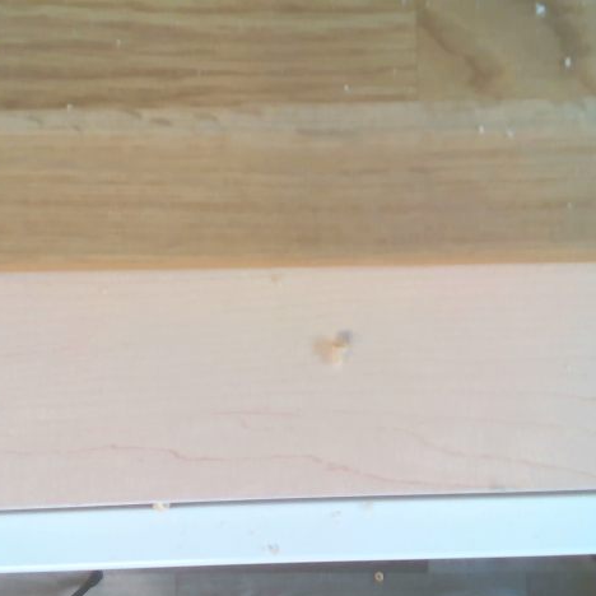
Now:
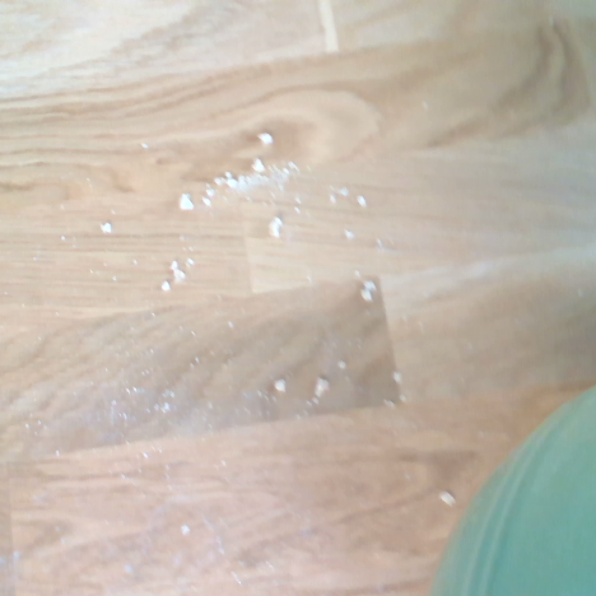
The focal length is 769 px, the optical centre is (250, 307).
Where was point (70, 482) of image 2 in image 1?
out of view
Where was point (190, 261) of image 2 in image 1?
out of view
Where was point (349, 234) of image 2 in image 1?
out of view
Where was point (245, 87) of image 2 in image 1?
out of view
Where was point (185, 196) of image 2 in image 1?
out of view
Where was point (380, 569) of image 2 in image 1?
out of view
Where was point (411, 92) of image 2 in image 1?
out of view
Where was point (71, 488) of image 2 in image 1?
out of view
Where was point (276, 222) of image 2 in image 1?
out of view
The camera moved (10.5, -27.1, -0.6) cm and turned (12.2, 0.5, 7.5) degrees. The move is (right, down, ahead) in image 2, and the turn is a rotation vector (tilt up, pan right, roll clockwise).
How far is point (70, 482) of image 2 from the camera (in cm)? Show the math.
Same point in image 1: out of view, so can't triangulate
Estimated depth ~ 28.6 cm
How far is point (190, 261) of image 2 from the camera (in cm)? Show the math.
Same point in image 1: out of view, so can't triangulate
Estimated depth ~ 30.6 cm
